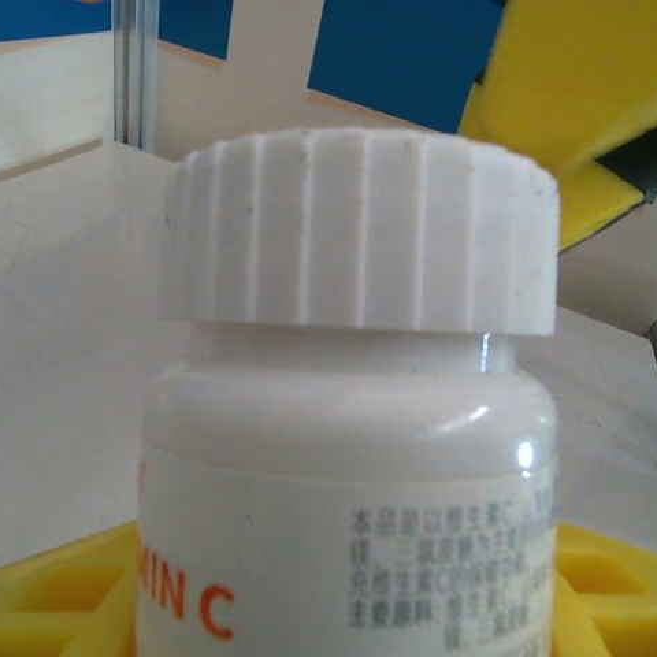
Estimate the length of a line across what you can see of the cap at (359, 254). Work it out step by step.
Physical size ~ 1.5 cm
Edge pixels: (356, 329), (366, 129)
Size in the image = sqrt((366 - 356)**2 + (329 - 129)**2) = 200 px
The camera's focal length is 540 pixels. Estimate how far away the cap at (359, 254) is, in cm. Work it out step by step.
Depth = focal length * physical size / size in the image = 540 * 1.5 / 200 = 4.0 cm
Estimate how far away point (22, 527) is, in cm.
28.2
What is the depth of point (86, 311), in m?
0.43
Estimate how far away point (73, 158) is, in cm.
64.0
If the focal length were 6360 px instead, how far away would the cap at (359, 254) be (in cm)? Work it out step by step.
Depth = focal length * physical size / size in the image = 6360 * 1.5 / 200 = 47.7 cm
